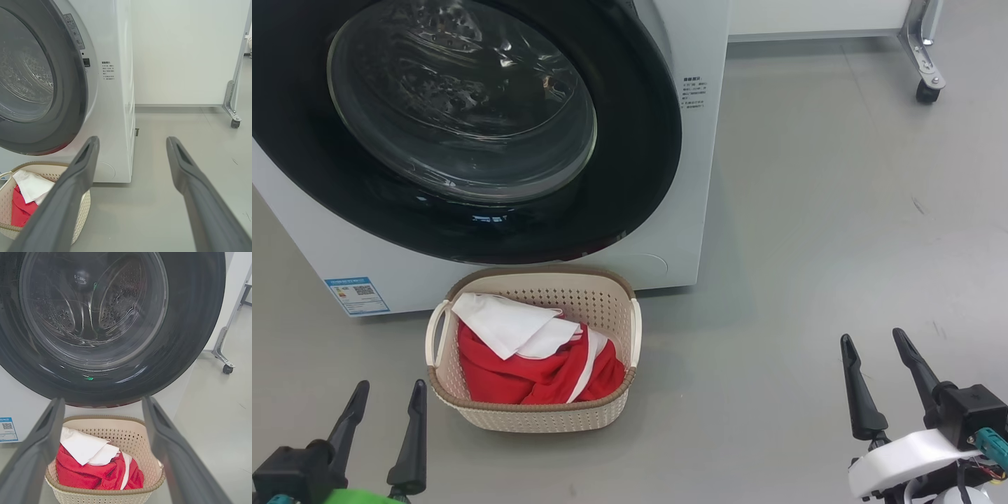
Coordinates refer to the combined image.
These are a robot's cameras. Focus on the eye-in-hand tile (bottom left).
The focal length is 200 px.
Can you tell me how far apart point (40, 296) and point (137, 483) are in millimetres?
510

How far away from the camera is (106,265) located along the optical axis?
391 mm

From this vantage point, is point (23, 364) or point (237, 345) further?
point (237, 345)

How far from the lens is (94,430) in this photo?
0.574 metres

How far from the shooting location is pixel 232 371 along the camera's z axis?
123.1 centimetres

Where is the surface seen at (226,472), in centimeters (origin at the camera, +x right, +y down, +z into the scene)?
(30.5, 28.6, 65.0)

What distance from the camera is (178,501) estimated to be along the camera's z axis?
6.6 cm

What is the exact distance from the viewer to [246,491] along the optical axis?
60.6cm

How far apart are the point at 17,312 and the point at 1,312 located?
3.3 cm

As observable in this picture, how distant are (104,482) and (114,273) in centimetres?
46.3

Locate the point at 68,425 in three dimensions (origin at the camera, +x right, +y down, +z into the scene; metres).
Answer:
(-0.159, 0.135, 0.544)

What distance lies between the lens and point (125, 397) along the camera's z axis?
473mm

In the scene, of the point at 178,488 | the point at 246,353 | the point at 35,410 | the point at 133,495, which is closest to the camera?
the point at 178,488

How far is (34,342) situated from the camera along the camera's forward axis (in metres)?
0.414

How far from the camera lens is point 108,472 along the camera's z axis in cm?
49.8

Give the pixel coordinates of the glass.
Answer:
(92, 303)

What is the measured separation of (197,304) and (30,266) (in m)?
0.317

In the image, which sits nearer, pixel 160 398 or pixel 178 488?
pixel 178 488
